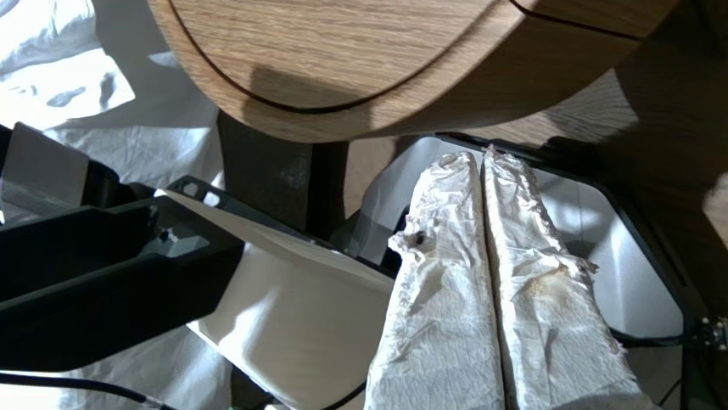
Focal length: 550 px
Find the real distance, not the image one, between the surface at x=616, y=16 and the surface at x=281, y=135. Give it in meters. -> Estimated: 0.201 m.
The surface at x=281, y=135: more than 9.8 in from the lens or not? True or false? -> True.
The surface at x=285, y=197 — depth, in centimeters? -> Its depth is about 105.6 cm.
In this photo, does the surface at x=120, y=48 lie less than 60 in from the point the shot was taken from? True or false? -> True.
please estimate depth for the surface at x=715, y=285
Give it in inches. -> Depth: 27.8 in.
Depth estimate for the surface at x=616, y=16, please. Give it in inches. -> Estimated at 10.4 in.
